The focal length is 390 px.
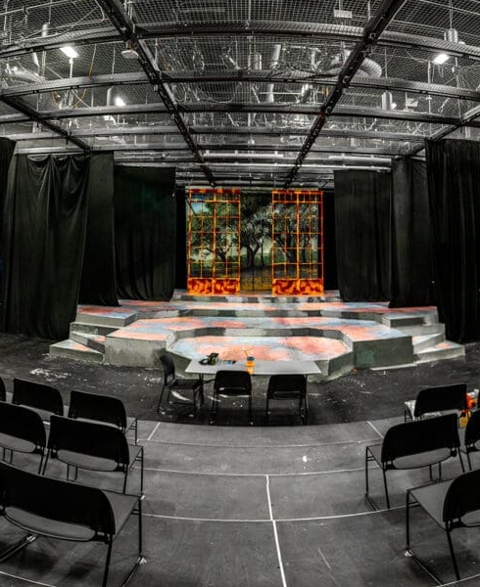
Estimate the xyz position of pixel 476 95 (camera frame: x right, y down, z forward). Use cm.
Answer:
(402, -337, 618)

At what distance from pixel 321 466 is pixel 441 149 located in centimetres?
787

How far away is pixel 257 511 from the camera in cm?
297

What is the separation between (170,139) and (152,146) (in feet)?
1.98

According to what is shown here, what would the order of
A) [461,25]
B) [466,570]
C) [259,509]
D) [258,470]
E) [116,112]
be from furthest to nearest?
[116,112], [461,25], [258,470], [259,509], [466,570]

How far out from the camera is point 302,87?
274 inches

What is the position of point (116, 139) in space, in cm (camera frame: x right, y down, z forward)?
(-331, -415, 1035)

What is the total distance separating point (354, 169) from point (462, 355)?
6711 mm

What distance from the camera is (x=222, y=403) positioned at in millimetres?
5413

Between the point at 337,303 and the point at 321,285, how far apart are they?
1.73m

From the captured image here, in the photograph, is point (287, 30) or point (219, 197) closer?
point (287, 30)

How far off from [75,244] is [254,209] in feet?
22.2

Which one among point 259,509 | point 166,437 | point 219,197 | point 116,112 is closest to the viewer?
point 259,509

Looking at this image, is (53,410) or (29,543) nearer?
(29,543)

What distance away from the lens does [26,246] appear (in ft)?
31.8

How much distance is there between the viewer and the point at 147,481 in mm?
3393

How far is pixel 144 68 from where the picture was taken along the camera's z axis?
18.1 ft

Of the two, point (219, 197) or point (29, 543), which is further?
point (219, 197)

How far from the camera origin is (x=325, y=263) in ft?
51.8

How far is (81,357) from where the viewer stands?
25.2 feet

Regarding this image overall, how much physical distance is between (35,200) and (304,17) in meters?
7.69

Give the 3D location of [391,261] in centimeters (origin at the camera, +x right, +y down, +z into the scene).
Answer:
(427, -91, 1080)

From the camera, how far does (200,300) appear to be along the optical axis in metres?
12.6
